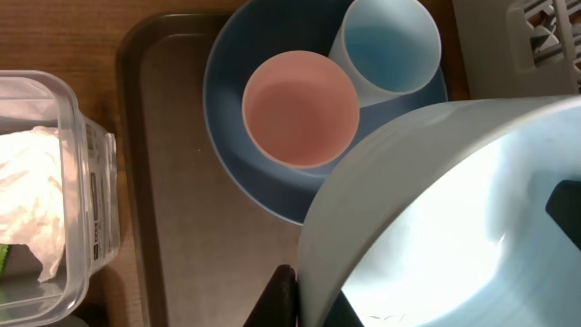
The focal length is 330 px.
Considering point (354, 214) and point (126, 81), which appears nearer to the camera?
point (354, 214)

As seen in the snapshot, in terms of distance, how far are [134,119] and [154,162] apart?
0.126ft

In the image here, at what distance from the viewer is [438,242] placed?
11.7cm

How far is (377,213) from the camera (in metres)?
0.065

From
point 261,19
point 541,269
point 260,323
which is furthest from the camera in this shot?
point 261,19

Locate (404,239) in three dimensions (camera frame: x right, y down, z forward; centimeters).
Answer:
(4.1, 2.7, 11.4)

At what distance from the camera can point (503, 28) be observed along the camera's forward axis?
287 mm

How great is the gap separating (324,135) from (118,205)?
0.175m

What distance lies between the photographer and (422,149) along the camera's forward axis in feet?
0.236

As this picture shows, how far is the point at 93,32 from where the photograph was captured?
274 mm

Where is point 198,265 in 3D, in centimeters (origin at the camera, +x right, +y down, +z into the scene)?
(-7.7, 8.5, 27.1)

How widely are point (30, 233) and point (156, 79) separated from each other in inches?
5.76

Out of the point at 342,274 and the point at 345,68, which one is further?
the point at 345,68

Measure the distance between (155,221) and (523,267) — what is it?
0.249 meters

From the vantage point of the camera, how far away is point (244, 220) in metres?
0.281

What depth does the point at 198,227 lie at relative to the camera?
274 millimetres

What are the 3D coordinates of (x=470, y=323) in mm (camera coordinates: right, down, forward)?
(72, 64, 126)

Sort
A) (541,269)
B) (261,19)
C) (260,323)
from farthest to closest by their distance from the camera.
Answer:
(261,19) > (541,269) > (260,323)

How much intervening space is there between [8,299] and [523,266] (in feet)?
0.936

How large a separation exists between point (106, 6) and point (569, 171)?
1.088ft

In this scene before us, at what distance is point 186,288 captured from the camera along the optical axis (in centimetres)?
26.8

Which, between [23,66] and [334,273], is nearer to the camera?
[334,273]

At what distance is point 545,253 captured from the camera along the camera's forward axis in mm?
118
